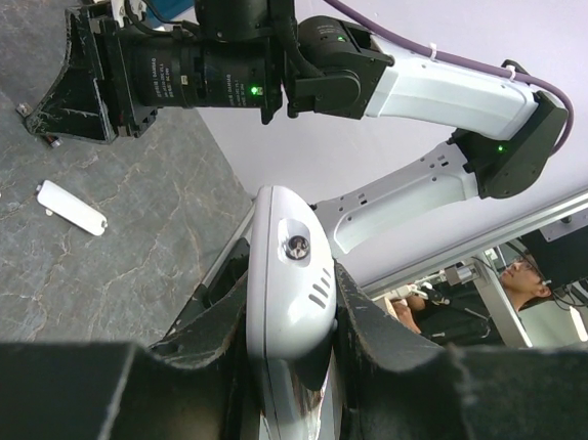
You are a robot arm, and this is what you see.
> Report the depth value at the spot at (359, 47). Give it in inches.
About 12.4 inches
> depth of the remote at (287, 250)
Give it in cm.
About 8.7 centimeters
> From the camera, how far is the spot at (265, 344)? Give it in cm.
About 7.8 centimeters
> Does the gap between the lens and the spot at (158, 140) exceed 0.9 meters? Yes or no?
No
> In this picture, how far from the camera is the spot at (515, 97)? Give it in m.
About 0.372 meters
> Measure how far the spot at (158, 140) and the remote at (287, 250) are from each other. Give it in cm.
About 51.8 centimeters
